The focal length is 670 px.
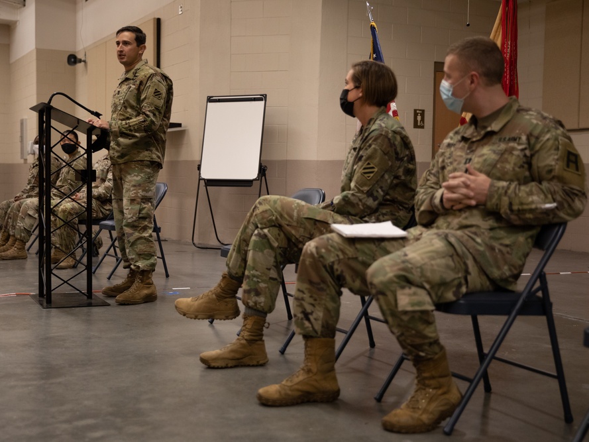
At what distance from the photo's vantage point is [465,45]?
215 cm

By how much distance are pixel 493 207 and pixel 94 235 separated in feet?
13.0

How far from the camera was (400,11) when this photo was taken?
7.47 metres

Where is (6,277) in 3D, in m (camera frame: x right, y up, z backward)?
(-2.12, -0.42, -4.90)

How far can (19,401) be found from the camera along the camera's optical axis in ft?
7.29

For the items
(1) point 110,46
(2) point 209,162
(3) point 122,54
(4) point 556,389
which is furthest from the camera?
(1) point 110,46

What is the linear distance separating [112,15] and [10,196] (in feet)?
15.6

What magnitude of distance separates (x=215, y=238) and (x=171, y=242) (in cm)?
59

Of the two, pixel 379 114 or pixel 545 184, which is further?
pixel 379 114

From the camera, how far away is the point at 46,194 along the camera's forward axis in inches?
145

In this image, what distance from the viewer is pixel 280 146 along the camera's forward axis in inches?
286

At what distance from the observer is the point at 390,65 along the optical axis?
731 cm

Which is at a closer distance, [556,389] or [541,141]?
[541,141]

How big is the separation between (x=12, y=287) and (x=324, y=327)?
3.03 meters

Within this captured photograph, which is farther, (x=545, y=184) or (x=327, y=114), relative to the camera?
(x=327, y=114)

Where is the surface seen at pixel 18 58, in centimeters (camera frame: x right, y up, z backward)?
(-505, 297, -1220)

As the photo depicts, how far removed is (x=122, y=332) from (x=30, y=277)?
2027 mm

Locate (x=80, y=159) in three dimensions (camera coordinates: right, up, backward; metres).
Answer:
(-2.05, 0.59, -6.38)

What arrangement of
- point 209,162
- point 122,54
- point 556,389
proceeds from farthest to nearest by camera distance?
point 209,162, point 122,54, point 556,389

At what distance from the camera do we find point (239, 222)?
733cm

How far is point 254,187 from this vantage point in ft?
24.0

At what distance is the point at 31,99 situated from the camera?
38.0 ft

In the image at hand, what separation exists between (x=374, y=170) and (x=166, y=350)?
1221mm
